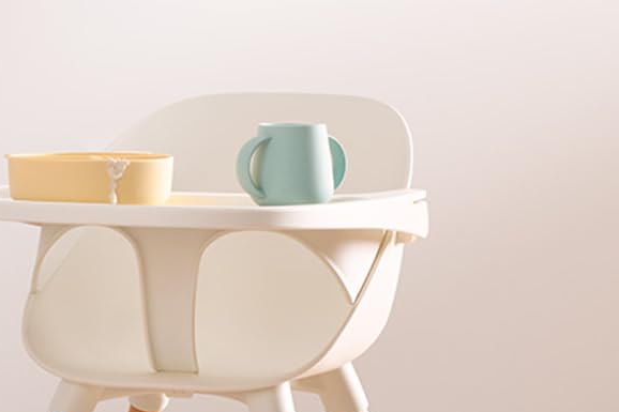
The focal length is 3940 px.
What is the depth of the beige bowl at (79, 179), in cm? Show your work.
Endpoints: (7, 174), (172, 180)
Real span ≈ 15.0 cm
Apparent span = √((172 - 7)² + (180 - 174)²) = 165 px
Distance from the camera = focal length · real span / apparent span = 3940 · 15.0 / 165 = 358.2 cm
